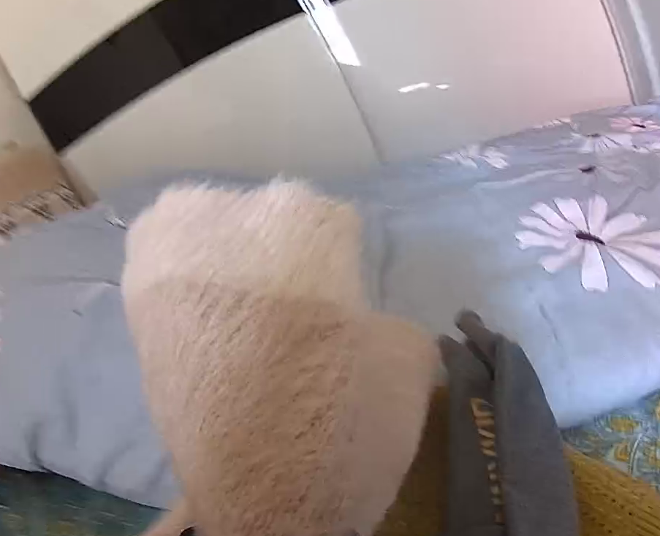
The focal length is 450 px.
- What depth does the camera see the point at (460, 180) at? Roughly is fine.
- about 0.9 metres
- distance the point at (122, 58) and the point at (20, 100)
Roughly is fine.
- about 0.5 metres
- Pick the nearer of the point at (458, 115) and the point at (392, 530).
- the point at (392, 530)
- Please give distance of the point at (458, 115) from the point at (243, 161). Roughly is fine.
- about 0.7 metres
- Please give distance of the point at (487, 378) from the point at (460, 180). Roughly is fine.
- about 0.6 metres
- Tell me how far into the scene the point at (243, 161) sits, measured from the camera. Roughly is fine.
- about 1.5 metres
- Depth reading at the point at (20, 100)? Roughly is fine.
- about 1.4 metres
